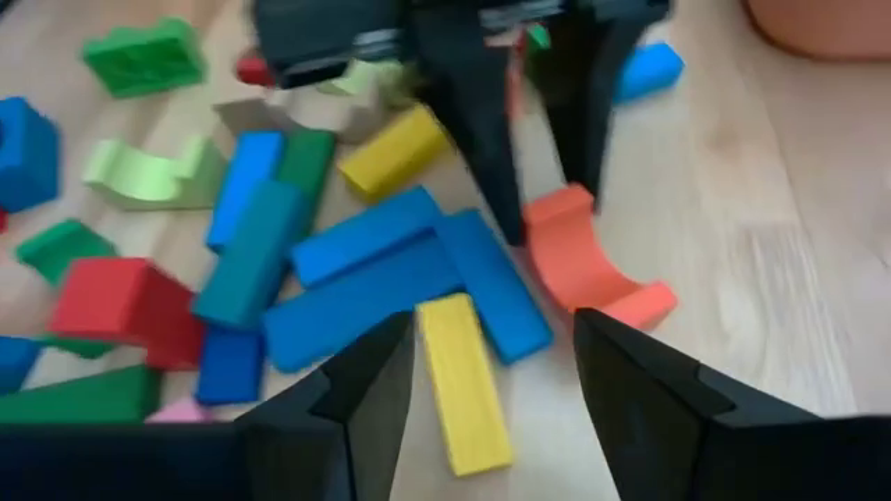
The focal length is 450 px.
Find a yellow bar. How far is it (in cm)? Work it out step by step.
Pixel: (475, 430)
Opposite edges: (443, 298), (484, 470)
Apparent size = √((484 - 443)² + (470 - 298)²) = 177 px
Actual size ≈ 7.1 cm
Distance = focal length × actual size / apparent size = 450 × 7.1 / 177 = 18.1 cm
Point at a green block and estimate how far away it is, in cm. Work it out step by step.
Pixel: (146, 60)
Opposite edges: (92, 69), (198, 47)
Apparent size = √((198 - 92)² + (69 - 47)²) = 108 px
Actual size ≈ 6.6 cm
Distance = focal length × actual size / apparent size = 450 × 6.6 / 108 = 27.5 cm
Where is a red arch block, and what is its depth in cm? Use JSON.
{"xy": [586, 284], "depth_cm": 17.3}
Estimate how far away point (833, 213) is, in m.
0.23
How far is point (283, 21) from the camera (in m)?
0.12
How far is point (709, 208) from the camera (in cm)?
23.2
